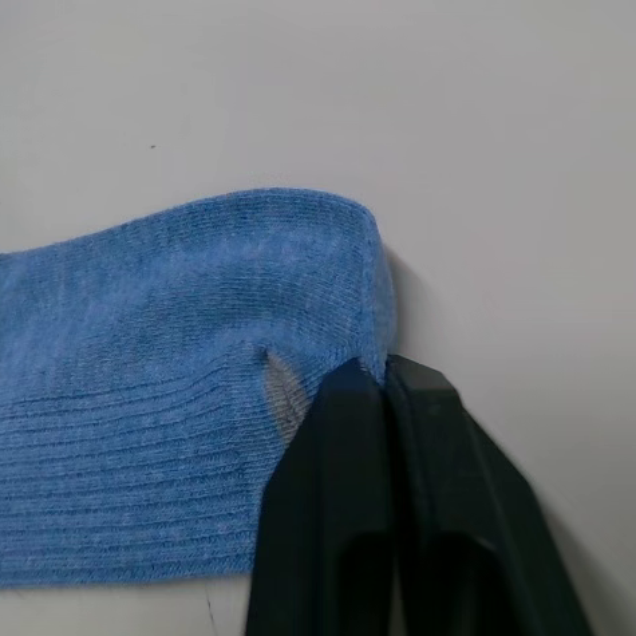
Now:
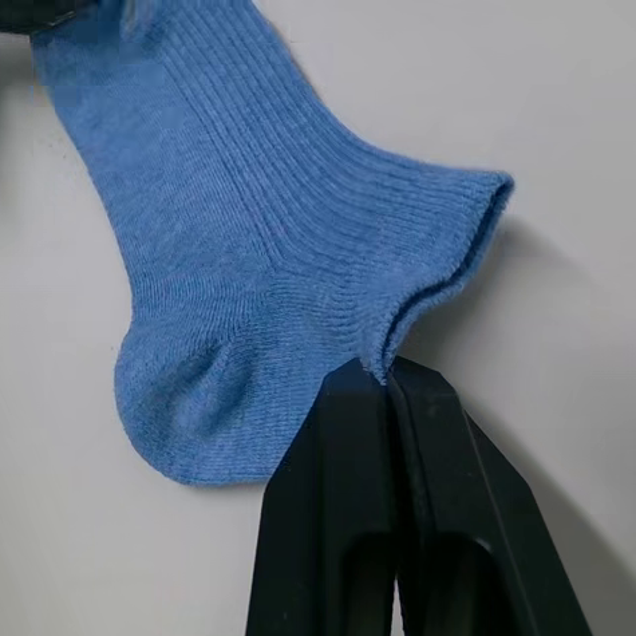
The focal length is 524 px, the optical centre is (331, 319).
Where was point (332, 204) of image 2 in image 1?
moved
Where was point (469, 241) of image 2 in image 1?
moved
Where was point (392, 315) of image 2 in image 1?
moved
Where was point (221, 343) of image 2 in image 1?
moved
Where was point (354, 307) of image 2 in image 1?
moved
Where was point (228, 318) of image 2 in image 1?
moved
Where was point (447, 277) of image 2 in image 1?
moved
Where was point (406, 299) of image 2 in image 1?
moved
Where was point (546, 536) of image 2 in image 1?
on the gripper
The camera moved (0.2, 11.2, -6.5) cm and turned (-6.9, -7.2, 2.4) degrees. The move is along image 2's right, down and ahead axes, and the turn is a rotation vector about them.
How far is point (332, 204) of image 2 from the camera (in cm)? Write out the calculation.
In image 1: it moved, so can't triangulate
Estimated depth ≈ 12.1 cm
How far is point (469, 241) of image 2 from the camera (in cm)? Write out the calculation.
In image 1: it moved, so can't triangulate
Estimated depth ≈ 9.6 cm
